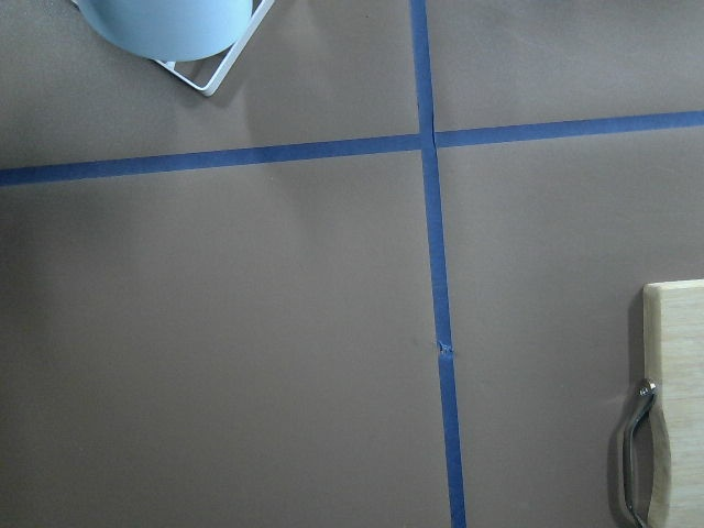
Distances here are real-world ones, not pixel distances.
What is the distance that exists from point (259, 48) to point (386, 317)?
0.18 metres

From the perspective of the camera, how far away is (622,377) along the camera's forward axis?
0.34 m

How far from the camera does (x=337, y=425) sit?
329mm

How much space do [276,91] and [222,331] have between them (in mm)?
152

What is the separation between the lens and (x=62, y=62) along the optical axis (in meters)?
0.31

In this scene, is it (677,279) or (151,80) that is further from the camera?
(677,279)

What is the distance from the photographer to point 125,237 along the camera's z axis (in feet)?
1.03

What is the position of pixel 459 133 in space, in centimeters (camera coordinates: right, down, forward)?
(6.7, -8.3, 32.0)

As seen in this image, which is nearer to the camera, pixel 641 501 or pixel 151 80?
pixel 151 80

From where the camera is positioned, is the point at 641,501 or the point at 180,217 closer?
the point at 180,217

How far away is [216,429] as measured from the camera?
32.6 cm

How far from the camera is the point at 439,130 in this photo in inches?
12.56

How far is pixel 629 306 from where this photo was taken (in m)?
0.33

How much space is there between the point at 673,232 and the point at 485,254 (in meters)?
0.12

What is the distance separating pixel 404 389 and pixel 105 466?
197 millimetres

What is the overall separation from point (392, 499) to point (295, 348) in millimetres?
119

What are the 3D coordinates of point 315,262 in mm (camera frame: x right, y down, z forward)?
(-23, -3, 321)

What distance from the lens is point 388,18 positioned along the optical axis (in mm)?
313

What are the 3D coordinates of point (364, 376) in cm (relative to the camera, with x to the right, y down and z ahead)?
(0.8, 7.0, 32.8)

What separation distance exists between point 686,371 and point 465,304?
0.15m

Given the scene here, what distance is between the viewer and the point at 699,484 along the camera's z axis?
1.081ft
